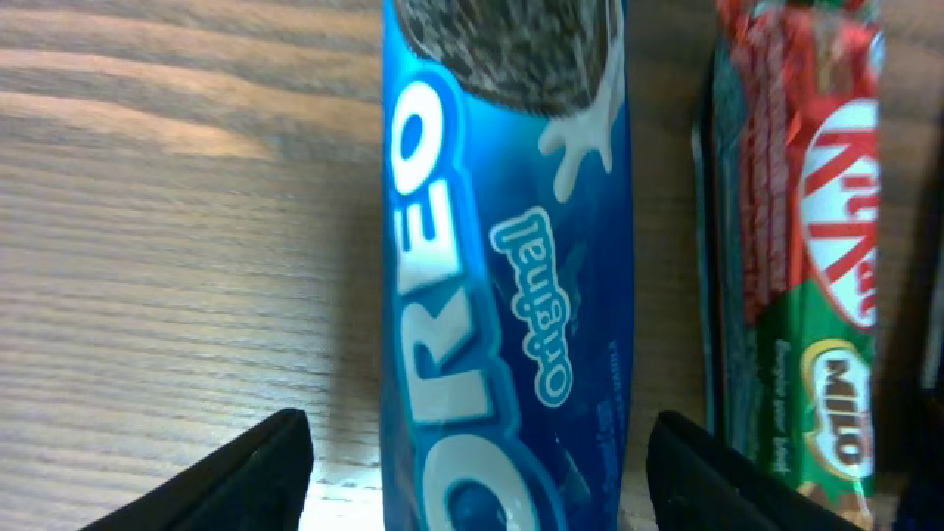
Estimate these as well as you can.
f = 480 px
- Is the KitKat bar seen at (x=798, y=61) sitting left or right of the fingertips?
- Right
- In the wrist image, what vertical offset does the KitKat bar have from the end effector's pointing axis in centimeters?
- Up 6.8 cm
- Quick check: fingertips to the KitKat bar, along the approach axis, how far in centimeters?
- 2.1 cm
